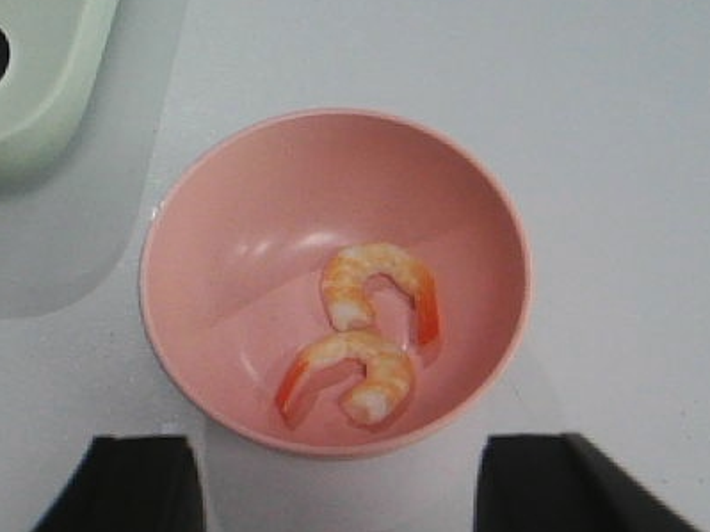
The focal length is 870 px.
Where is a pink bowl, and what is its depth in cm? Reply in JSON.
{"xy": [306, 184], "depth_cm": 34.8}
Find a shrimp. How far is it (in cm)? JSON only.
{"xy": [372, 401], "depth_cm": 32.2}
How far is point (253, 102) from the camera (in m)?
0.414
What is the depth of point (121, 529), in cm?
9.1
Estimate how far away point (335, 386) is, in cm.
33.1
